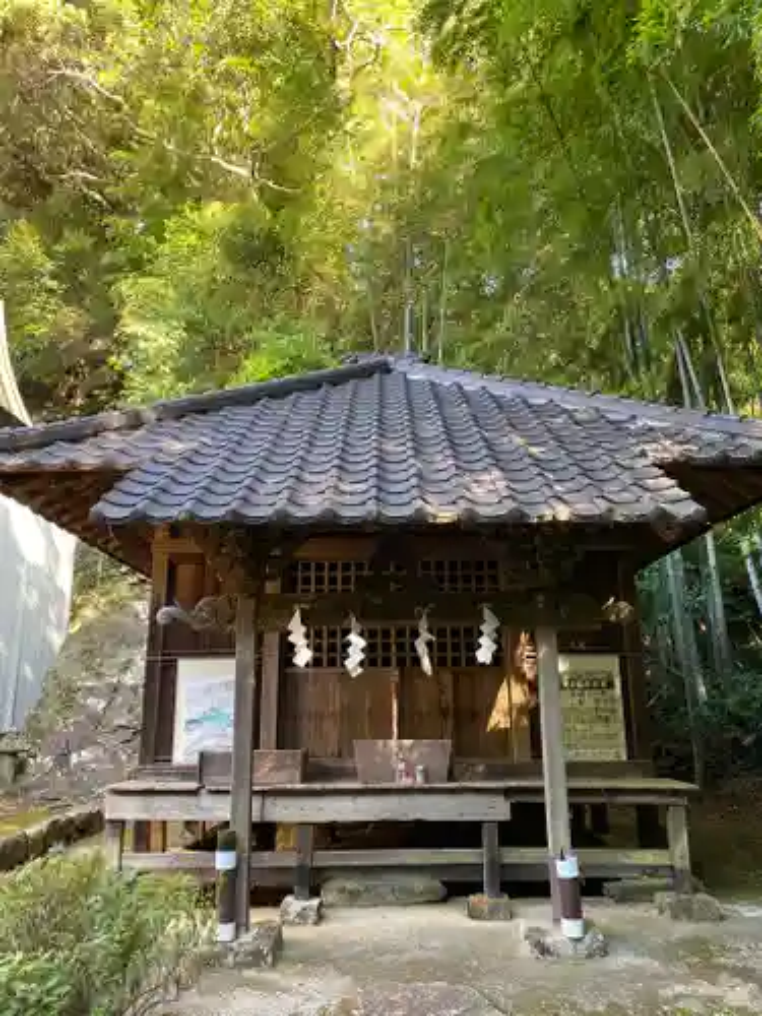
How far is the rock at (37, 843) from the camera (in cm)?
714.8
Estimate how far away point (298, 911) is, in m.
4.910
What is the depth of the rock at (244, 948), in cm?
404.3
